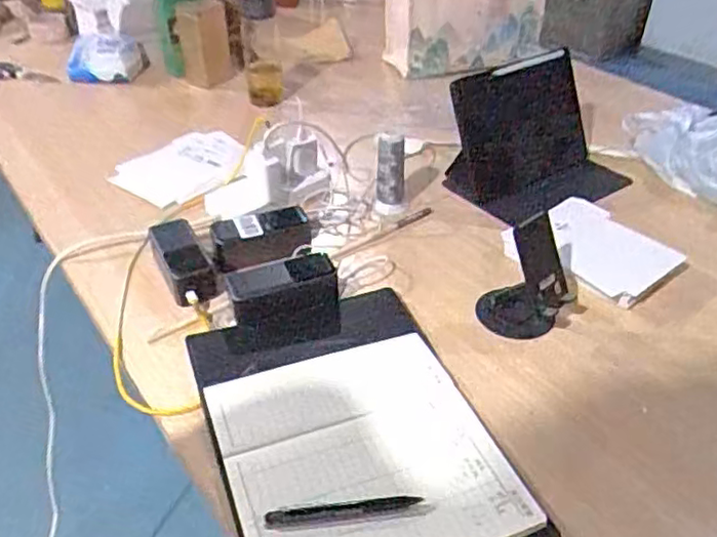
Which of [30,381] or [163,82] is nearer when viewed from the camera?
[163,82]

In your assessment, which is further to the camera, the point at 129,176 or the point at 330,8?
the point at 330,8

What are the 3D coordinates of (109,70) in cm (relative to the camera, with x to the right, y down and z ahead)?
(-59.9, -47.7, 161.1)

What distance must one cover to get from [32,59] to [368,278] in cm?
139.0

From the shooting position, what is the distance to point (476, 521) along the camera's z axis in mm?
584

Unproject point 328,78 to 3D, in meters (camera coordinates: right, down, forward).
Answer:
(-0.068, -0.437, 1.535)

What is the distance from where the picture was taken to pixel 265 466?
629 millimetres

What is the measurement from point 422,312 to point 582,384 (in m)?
0.212

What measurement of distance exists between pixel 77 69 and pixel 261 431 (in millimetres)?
1266

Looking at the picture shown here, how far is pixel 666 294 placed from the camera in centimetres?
86.4

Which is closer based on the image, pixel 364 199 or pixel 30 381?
pixel 364 199

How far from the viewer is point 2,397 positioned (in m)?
1.930

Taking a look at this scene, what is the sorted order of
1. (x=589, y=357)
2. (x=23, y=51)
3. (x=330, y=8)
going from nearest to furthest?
(x=589, y=357) → (x=23, y=51) → (x=330, y=8)

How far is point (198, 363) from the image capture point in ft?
2.501

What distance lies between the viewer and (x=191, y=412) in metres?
0.700

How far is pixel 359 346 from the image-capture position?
2.512 ft

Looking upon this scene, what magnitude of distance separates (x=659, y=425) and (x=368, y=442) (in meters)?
0.305

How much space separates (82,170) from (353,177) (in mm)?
498

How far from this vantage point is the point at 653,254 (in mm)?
900

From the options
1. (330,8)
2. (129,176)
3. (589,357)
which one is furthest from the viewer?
(330,8)

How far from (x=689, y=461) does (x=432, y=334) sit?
0.990 feet

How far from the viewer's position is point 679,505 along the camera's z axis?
0.620 m

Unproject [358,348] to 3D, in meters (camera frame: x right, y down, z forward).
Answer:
(0.000, 0.092, 0.762)
